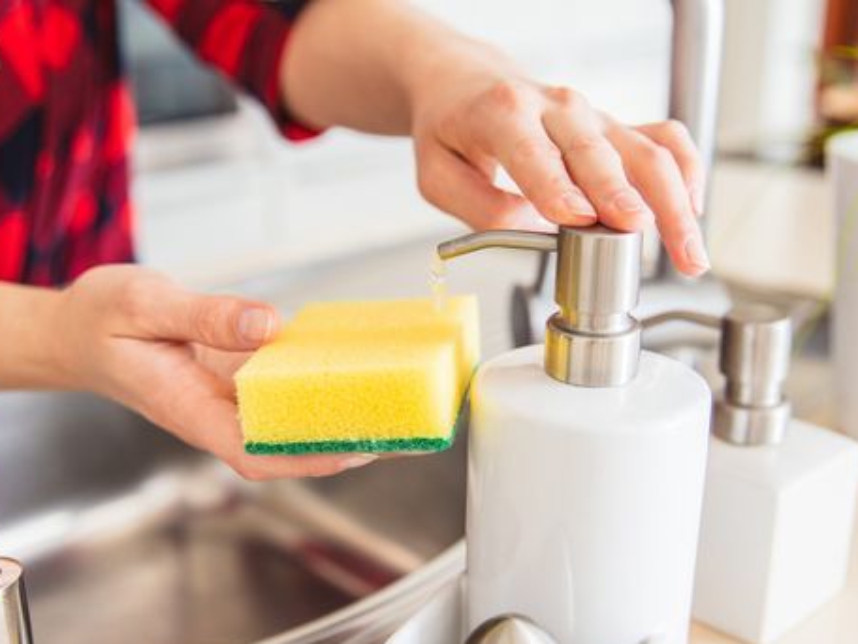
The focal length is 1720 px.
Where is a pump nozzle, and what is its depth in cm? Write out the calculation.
Location: (582, 298)
Opposite edges: (533, 232), (635, 373)
Span in pixels = √((635 - 533)² + (373 - 232)²) = 174 px
Real span ≈ 6.5 cm
Distance from the camera = focal length × real span / span in pixels = 1720 × 6.5 / 174 = 64.3 cm
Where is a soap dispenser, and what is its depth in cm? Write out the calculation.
Location: (770, 490)
Opposite edges: (759, 305), (774, 637)
Span in pixels = √((774 - 759)² + (637 - 305)²) = 332 px
Real span ≈ 14.7 cm
Distance from the camera = focal length × real span / span in pixels = 1720 × 14.7 / 332 = 76.2 cm
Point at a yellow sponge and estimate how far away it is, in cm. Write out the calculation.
Location: (362, 377)
Opposite edges: (239, 411), (478, 343)
Span in pixels = √((478 - 239)² + (411 - 343)²) = 248 px
Real span ≈ 9.5 cm
Distance from the camera = focal length × real span / span in pixels = 1720 × 9.5 / 248 = 65.9 cm
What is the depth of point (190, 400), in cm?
72.0
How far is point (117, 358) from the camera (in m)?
0.729
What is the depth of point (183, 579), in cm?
103.4
